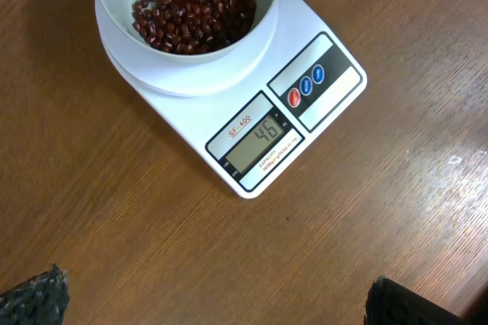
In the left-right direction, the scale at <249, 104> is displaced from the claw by 0.9 in right.
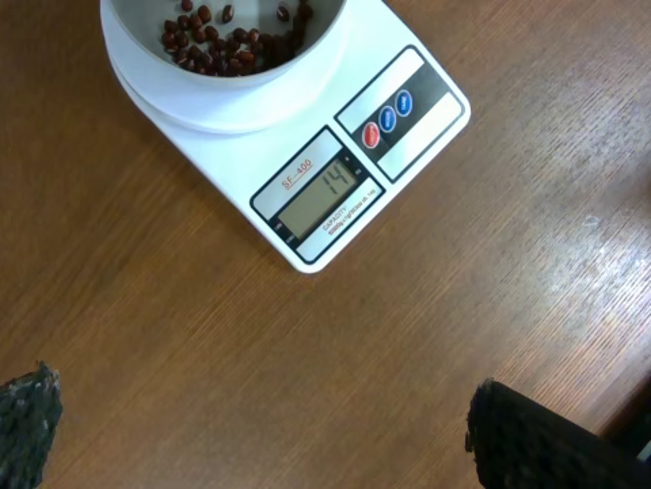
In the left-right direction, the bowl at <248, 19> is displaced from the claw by 0.5 in left.
